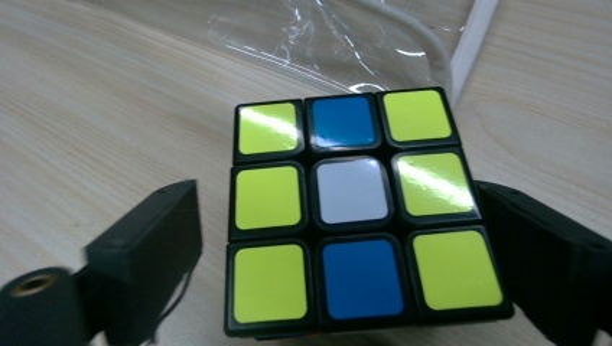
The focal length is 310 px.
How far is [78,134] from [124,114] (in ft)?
0.078

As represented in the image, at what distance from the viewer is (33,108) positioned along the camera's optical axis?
6.42 inches

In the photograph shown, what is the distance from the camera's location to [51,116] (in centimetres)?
16.0

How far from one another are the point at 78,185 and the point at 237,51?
10.2 cm

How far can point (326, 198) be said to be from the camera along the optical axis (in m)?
0.066

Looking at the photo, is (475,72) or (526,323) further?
(475,72)

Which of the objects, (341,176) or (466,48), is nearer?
(341,176)

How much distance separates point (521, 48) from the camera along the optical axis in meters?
0.159

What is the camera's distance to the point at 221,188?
135 millimetres

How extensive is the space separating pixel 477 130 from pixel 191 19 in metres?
0.168

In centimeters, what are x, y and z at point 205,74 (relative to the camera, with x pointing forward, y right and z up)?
(16.5, -5.3, 5.2)

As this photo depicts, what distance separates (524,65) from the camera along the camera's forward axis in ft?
0.505

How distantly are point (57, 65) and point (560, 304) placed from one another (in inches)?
9.39

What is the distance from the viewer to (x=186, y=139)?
148mm

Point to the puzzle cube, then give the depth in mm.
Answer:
[354,216], 69 mm

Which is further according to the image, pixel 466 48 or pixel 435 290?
pixel 466 48

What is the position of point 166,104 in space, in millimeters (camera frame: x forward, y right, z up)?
(158, -70, 35)

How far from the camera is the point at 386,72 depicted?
0.157m
